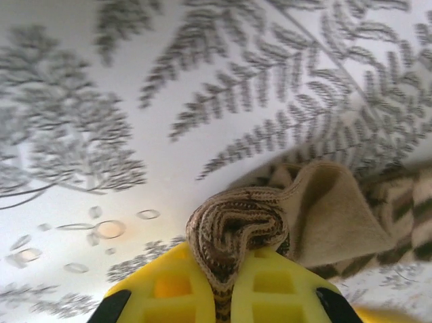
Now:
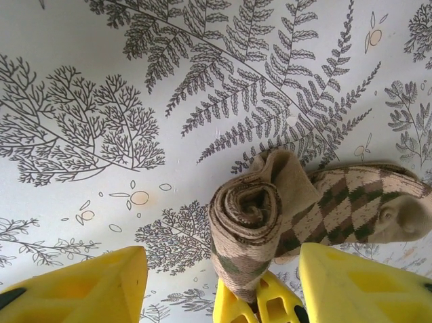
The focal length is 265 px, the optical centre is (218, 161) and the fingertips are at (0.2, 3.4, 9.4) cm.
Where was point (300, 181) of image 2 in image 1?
[358, 219]
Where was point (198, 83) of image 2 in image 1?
[199, 49]
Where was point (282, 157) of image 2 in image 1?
[326, 174]
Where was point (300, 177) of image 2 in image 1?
[359, 214]
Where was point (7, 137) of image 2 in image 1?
out of view
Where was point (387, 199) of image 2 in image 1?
out of view
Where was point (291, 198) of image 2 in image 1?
[339, 241]
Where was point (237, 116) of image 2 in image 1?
[265, 108]
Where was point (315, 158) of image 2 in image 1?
[374, 170]
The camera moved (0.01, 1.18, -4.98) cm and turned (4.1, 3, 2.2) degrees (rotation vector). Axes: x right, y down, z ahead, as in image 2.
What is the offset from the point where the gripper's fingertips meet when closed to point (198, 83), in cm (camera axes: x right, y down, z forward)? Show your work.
Match in image 1: (199, 49)
Lens distortion: small
Corrected for the turn = (199, 49) rotated by (-4.1, -3, -2.2) degrees = (182, 71)
Shift in x = 182 - 198 = -16 px
Pixels from centre = 182 - 218 = -36 px
Depth = (focal length · move right - pixels from centre · move ahead) / shift = (265 · 0.01 - (-36) · (-4.98)) / (-16) = (2.65 - 179.28) / (-16) = -176.63 / (-16) = 11.0 cm
Right of the camera = (x - centre x) · depth / focal length = (198 - 218) · 11.0 / 265 = -0.8 cm
Down from the camera = (y - centre y) · depth / focal length = (83 - 161) · 11.0 / 265 = -3.2 cm
Offset = (right, down, depth) - fingertips = (-0.8, -3.2, 11.0) - (0.2, 3.4, 9.4) = (-1.0, -6.6, 1.6) cm
Between the fingers? no
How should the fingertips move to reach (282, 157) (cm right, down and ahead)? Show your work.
Match in image 1: (326, 174)
Lens distortion: small
Corrected for the turn = (326, 174) rotated by (-4.1, -3, -2.2) degrees = (311, 189)
Shift in y = 189 - 157 = 32 px
Pixels from centre = 189 - 161 = 28 px
Depth = (focal length · move down - pixels from centre · move ahead) / shift = (265 · 1.18 - 28 · (-4.98)) / 32 = (312.7 - (-139.44)) / 32 = 452.14 / 32 = 14.1 cm
Right of the camera = (x - centre x) · depth / focal length = (282 - 218) · 14.1 / 265 = 3.4 cm
Down from the camera = (y - centre y) · depth / focal length = (157 - 161) · 14.1 / 265 = -0.2 cm
Offset = (right, down, depth) - fingertips = (3.4, -0.2, 14.1) - (0.2, 3.4, 9.4) = (3.2, -3.6, 4.7) cm
Between the fingers? no
